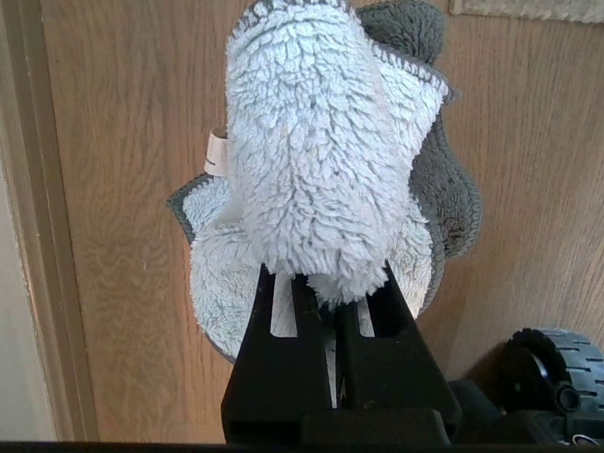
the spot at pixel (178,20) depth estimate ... 370 millimetres
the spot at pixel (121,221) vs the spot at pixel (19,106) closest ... the spot at pixel (19,106)
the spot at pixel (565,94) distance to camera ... 424 millimetres
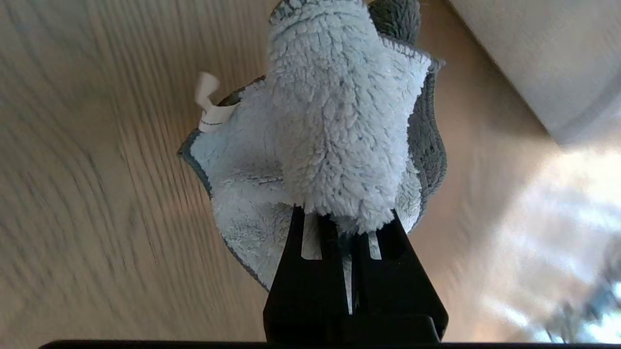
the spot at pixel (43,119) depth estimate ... 174 millimetres
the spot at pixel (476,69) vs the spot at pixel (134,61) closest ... the spot at pixel (134,61)
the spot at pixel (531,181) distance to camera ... 473 millimetres
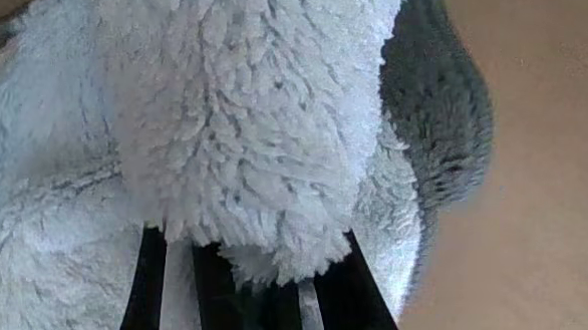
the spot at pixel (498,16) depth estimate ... 221 millimetres
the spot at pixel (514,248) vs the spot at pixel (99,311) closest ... the spot at pixel (99,311)
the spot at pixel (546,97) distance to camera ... 235 millimetres
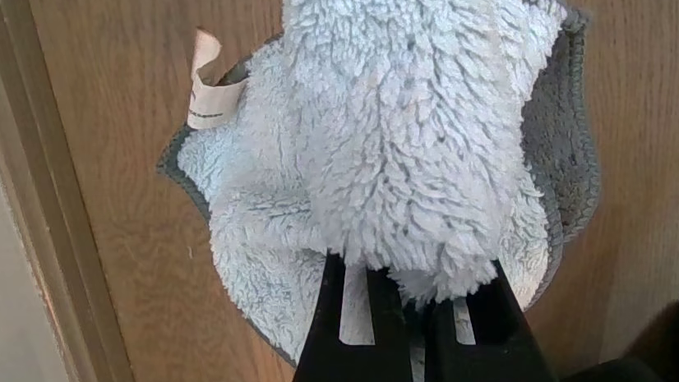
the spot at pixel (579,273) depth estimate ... 476 millimetres
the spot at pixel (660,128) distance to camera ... 430 millimetres
